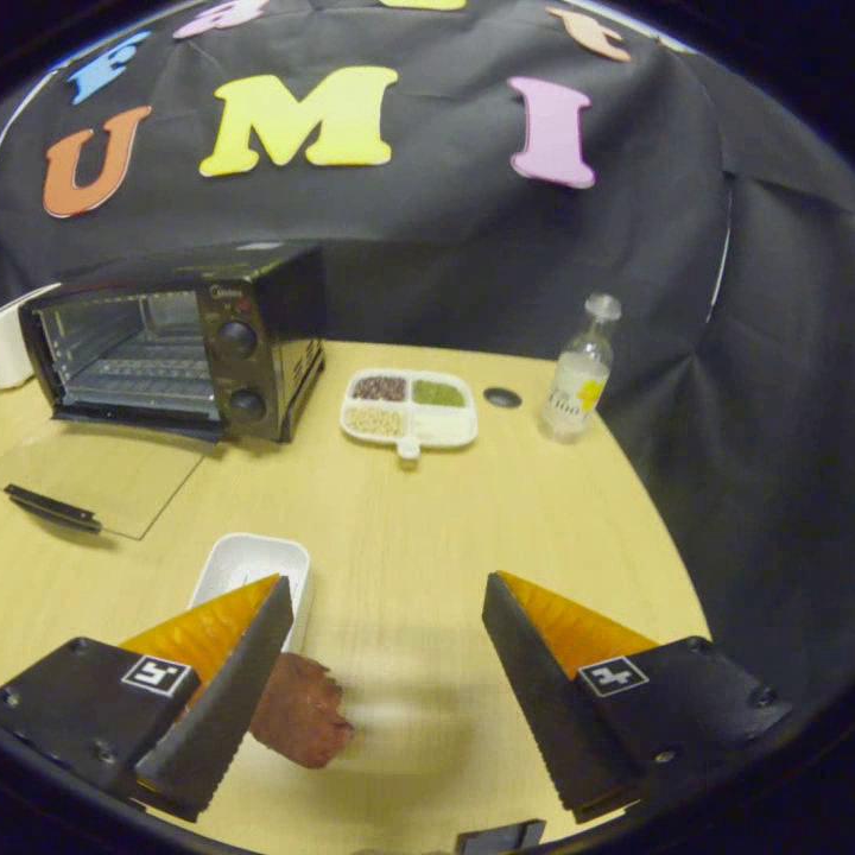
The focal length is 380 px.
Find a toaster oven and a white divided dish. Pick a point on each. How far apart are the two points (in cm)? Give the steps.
Toaster oven: pixel (175, 340), depth ~ 51.7 cm
White divided dish: pixel (412, 425), depth ~ 42.8 cm
Offset in the image plane ~ 40.0 cm
Depth offset = 51.7 - 42.8 = 8.9 cm
Total distance = sqrt(offset in the image plane**2 + depth offset**2) = sqrt(40.0**2 + 8.9**2) = 41.0 cm
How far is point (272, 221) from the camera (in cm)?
55.6
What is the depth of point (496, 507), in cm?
34.8
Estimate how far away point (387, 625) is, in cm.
23.9
